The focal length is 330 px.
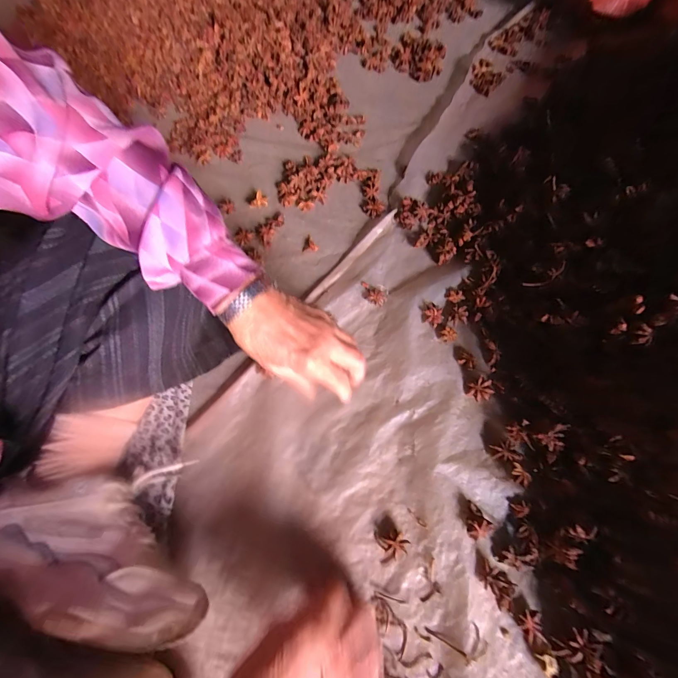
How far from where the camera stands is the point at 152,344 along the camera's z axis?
0.359m

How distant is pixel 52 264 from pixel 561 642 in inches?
23.52

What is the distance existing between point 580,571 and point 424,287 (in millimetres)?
335

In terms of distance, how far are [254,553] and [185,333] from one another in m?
0.258

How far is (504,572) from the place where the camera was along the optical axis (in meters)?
0.326

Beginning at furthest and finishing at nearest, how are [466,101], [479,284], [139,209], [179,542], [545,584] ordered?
[466,101] > [479,284] > [179,542] > [545,584] > [139,209]

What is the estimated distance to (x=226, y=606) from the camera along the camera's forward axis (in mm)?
329

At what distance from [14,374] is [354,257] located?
15.67 inches

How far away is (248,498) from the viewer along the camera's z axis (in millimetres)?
366

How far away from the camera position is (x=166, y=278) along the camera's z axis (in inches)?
11.36

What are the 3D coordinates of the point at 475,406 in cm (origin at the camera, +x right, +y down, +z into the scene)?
(16.2, 8.0, 39.4)

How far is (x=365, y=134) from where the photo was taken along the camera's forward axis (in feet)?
1.907

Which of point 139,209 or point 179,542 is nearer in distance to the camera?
point 139,209

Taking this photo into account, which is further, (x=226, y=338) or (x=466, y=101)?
(x=466, y=101)

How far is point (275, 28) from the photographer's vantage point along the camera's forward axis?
0.649 metres

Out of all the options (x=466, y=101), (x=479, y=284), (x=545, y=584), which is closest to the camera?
(x=545, y=584)

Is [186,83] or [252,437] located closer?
[252,437]

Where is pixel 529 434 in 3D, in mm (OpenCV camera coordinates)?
(206, 103, 358)

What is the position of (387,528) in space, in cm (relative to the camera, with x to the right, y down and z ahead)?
(5.1, 19.9, 34.7)

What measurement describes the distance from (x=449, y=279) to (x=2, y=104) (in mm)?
439

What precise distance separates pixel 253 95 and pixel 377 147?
0.841 feet

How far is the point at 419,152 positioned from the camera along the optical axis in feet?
1.752

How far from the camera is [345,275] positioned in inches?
18.12
